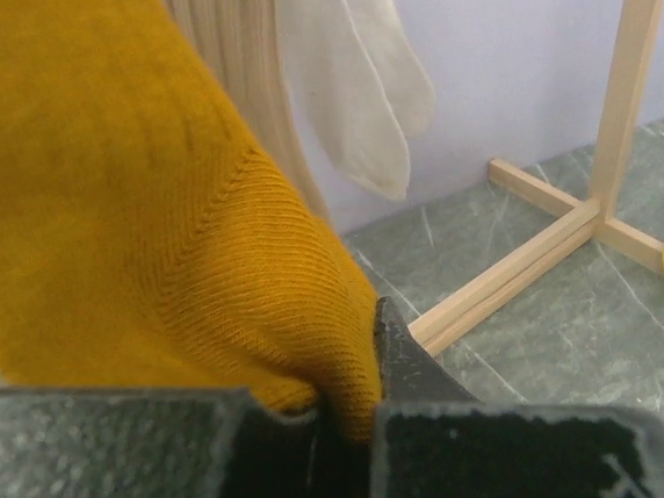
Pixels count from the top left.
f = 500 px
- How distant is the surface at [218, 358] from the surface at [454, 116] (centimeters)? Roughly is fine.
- 46 centimeters.
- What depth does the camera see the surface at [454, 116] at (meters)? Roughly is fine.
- 0.49 meters.
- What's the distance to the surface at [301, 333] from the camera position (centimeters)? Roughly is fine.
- 9 centimeters.
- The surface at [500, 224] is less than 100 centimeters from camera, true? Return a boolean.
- True
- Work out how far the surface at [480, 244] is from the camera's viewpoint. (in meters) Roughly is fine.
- 0.47 meters.
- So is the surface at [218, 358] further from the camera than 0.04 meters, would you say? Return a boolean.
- True
